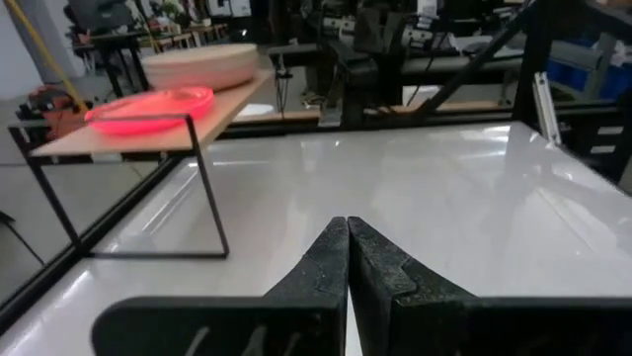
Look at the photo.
<question>In this picture, how far from the camera is pixel x=429, y=195?
A: 90.3 cm B: 176.2 cm C: 343.7 cm D: 46.3 cm</question>
<answer>D</answer>
<question>What's the depth of pixel x=179, y=156 in this frame?
A: 32.8 cm B: 11.0 cm C: 19.0 cm</question>
<answer>A</answer>
<question>Estimate the distance from the camera to pixel x=201, y=80.
A: 96.3 cm B: 50.3 cm</question>
<answer>B</answer>
<question>How far is pixel x=101, y=248 away from pixel x=70, y=122?
A: 154.7 cm B: 329.5 cm</question>
<answer>B</answer>
<question>Guess how far pixel x=70, y=122 is from the lens.
A: 295.2 cm B: 539.0 cm</question>
<answer>A</answer>
<question>What depth does the camera see pixel x=114, y=87 at?
A: 341.4 cm B: 706.2 cm</question>
<answer>A</answer>
<question>Compute the norm of the vector from pixel x=114, y=87 to pixel x=513, y=234.
A: 127.0 cm B: 226.5 cm C: 404.0 cm D: 71.2 cm</question>
<answer>C</answer>
